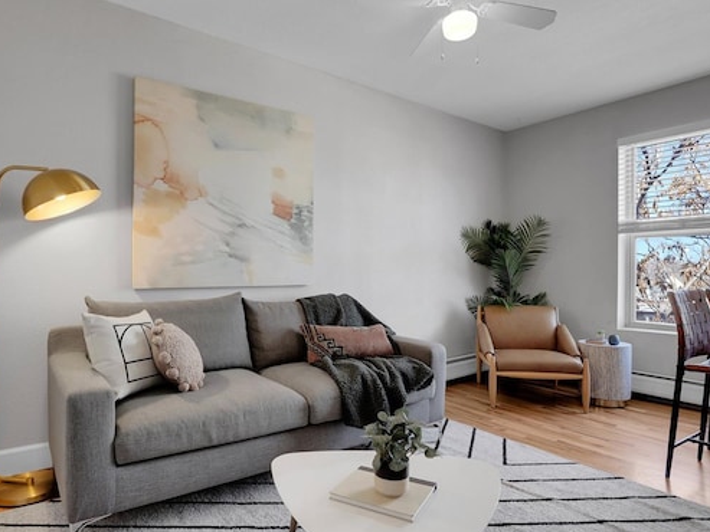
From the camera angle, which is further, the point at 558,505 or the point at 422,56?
the point at 422,56

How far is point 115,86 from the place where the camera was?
107 inches

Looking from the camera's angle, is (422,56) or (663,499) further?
(422,56)

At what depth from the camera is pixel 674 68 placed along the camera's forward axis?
11.6ft

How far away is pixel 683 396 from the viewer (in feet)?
12.3

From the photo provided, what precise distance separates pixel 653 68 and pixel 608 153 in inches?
33.7

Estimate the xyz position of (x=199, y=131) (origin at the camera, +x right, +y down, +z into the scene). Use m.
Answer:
(-0.98, -0.84, 2.97)

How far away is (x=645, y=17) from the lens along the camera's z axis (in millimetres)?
2855

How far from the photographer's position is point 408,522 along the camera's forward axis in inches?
53.5

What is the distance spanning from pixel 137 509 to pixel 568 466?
220 cm

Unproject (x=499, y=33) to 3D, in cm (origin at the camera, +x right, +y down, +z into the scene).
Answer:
(91, -146, 303)

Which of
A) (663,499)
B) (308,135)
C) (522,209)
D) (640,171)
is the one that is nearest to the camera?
(663,499)

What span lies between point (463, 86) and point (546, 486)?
303 cm

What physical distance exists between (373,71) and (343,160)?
694mm

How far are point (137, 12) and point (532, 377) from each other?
366 cm

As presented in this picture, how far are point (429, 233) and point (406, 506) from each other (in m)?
3.22

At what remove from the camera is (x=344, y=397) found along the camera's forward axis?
2428mm

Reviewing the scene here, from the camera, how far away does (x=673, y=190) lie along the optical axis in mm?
3952

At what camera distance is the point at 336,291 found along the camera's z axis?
12.2 ft

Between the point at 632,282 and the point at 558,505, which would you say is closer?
the point at 558,505

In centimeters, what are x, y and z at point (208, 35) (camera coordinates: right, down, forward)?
(-94, -148, 306)

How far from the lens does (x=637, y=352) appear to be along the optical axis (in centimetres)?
406

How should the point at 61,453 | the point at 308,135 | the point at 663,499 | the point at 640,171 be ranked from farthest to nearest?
the point at 640,171 → the point at 308,135 → the point at 663,499 → the point at 61,453
